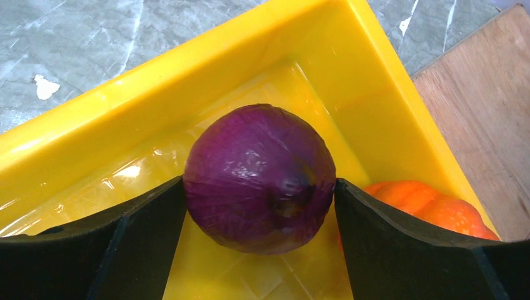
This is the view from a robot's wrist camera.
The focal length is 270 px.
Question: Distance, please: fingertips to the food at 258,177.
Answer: 4.5 cm

